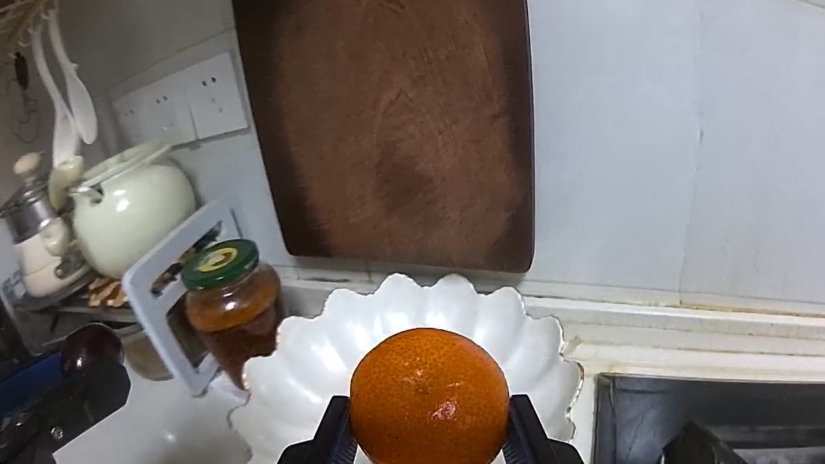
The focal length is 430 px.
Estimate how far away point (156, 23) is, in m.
0.36
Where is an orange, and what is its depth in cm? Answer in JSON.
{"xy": [428, 394], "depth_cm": 10.0}
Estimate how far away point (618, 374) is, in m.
0.38
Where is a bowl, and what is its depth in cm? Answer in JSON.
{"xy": [316, 356], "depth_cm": 41.4}
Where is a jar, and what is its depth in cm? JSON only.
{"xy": [234, 312], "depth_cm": 36.8}
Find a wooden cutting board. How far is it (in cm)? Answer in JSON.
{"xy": [381, 9], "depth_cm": 28.7}
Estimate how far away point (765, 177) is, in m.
0.29
